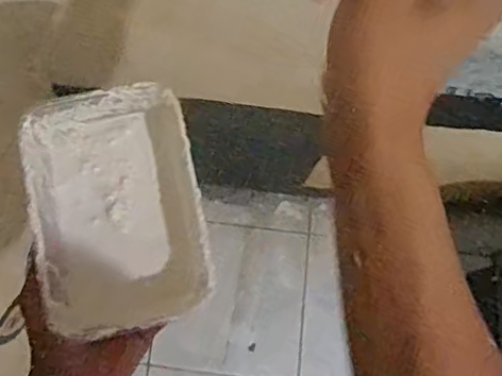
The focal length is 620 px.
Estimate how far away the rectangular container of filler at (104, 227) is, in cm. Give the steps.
Edge pixels: (90, 90), (136, 329)
Physical span ≈ 17.7 cm
Span in the image = √((136 - 90)² + (329 - 90)²) = 243 px
Depth = focal length × physical span / span in the image = 620 × 17.7 / 243 = 45.2 cm
